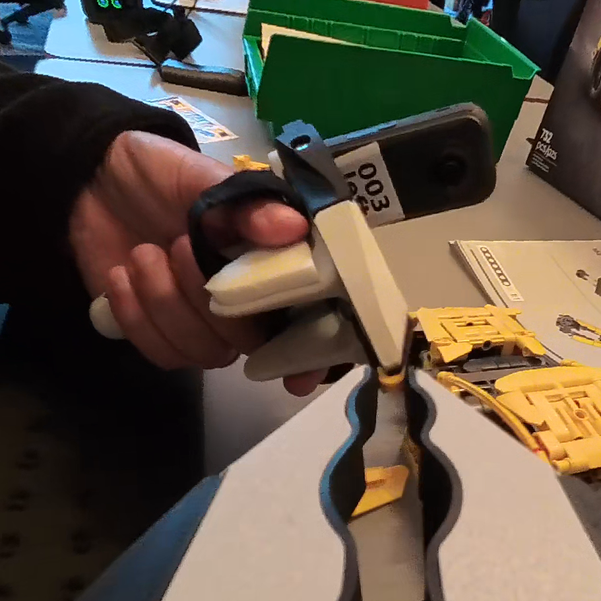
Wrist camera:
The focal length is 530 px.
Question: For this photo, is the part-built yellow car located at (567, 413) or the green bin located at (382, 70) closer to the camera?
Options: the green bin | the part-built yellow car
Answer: the part-built yellow car

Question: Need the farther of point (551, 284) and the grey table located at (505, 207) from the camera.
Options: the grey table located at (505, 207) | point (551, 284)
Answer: the grey table located at (505, 207)

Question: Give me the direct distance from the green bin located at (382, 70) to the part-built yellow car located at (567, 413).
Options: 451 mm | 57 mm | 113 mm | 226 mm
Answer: 451 mm

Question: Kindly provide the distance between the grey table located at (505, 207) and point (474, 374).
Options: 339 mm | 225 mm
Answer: 339 mm

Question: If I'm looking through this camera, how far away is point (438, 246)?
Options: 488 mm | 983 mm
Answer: 488 mm

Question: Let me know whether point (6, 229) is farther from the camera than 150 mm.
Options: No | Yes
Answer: Yes

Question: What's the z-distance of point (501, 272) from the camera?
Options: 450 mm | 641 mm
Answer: 450 mm

